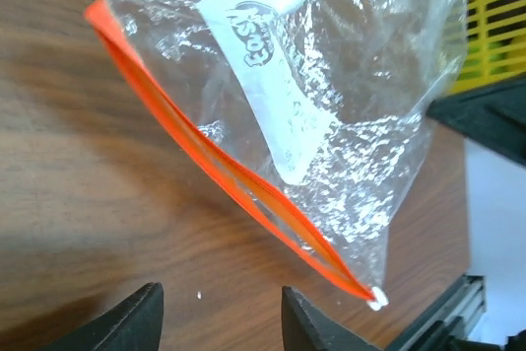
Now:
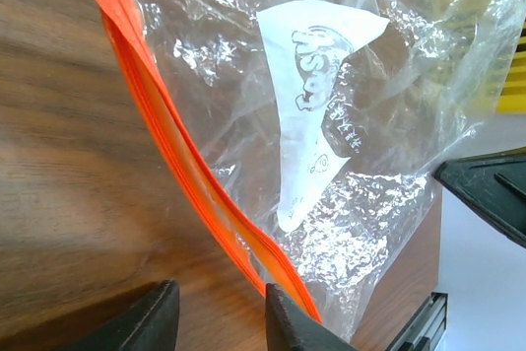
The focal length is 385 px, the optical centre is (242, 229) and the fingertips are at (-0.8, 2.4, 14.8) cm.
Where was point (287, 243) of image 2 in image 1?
[295, 194]
